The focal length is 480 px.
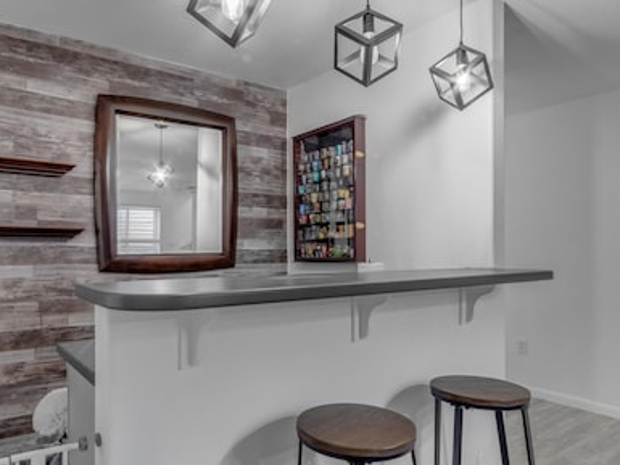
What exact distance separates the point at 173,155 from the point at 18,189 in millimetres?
939

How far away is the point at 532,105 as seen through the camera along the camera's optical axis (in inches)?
159

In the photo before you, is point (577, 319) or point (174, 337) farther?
point (577, 319)

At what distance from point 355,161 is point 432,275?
4.69ft

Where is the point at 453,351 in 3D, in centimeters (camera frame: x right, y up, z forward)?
(63, -53, 212)

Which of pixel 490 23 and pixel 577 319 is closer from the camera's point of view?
pixel 490 23

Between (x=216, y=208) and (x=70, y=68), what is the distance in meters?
1.23

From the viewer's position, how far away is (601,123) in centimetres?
376

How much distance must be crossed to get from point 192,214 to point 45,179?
91 centimetres

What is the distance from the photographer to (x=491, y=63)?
7.75ft

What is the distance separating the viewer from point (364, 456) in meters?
1.26

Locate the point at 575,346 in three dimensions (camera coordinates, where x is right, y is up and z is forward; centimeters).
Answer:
(211, -92, 385)

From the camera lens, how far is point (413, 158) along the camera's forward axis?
2.79 meters

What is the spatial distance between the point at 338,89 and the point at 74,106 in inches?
66.6

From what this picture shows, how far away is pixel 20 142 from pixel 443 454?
8.90ft

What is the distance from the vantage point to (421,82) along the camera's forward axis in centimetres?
272

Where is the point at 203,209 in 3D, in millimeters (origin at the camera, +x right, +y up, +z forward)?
(-742, 151, 3300)

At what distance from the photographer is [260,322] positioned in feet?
5.09

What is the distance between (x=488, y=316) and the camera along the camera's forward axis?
89.7 inches

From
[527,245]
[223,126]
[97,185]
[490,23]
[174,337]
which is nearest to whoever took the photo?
[174,337]

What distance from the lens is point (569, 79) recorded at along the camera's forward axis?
345cm

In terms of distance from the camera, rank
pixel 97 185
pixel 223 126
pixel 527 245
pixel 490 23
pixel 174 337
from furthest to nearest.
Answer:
pixel 527 245 > pixel 223 126 > pixel 97 185 > pixel 490 23 > pixel 174 337

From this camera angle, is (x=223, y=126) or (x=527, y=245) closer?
(x=223, y=126)
